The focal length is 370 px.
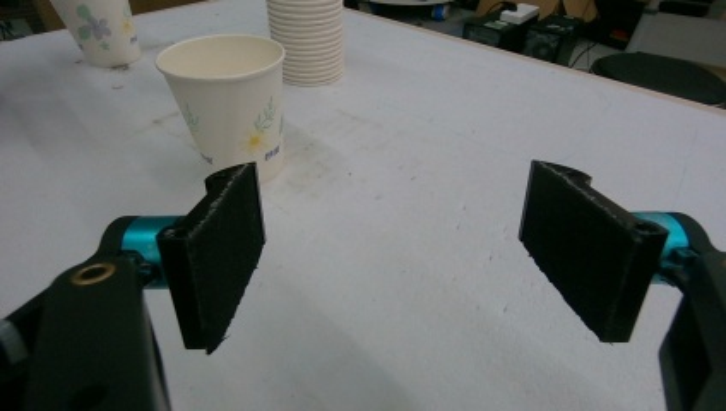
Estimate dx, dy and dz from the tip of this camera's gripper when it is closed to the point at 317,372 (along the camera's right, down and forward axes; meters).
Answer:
(-0.028, 0.065, 0.047)

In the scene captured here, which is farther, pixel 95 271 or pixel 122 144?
pixel 122 144

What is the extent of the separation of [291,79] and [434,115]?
14.7 centimetres

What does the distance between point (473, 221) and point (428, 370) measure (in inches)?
3.98

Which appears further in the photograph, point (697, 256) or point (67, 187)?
point (67, 187)

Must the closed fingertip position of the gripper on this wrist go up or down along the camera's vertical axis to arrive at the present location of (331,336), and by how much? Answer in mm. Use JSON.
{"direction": "down", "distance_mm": 54}

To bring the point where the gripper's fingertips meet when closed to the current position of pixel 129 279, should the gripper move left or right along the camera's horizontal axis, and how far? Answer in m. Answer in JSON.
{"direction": "left", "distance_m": 0.050}

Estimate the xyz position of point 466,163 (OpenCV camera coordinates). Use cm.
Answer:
(7.7, -3.1, 27.6)

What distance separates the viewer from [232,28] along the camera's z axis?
0.504 metres

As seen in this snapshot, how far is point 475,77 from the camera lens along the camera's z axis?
39.3 cm

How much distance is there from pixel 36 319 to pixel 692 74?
4.352 ft

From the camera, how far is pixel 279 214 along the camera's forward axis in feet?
0.760

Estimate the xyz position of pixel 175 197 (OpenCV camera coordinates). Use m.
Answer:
(-0.122, -0.005, 0.242)

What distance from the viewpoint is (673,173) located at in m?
0.273

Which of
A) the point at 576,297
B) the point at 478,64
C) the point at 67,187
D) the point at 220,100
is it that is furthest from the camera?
the point at 478,64

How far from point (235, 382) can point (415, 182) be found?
6.45 inches

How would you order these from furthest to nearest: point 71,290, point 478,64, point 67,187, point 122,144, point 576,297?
point 478,64 → point 122,144 → point 67,187 → point 576,297 → point 71,290

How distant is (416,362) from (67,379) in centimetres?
14.0

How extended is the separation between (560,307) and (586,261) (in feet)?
0.393

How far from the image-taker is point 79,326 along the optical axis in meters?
0.055

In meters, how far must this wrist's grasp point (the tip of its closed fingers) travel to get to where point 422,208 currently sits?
0.130

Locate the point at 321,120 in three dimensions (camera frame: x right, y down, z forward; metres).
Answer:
(-0.036, -0.072, 0.320)

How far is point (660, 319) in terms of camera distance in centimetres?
18.2

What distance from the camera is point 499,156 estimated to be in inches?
11.21

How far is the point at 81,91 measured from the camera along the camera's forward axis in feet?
1.159

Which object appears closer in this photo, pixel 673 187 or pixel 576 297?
pixel 576 297

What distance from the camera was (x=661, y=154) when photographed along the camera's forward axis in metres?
0.291
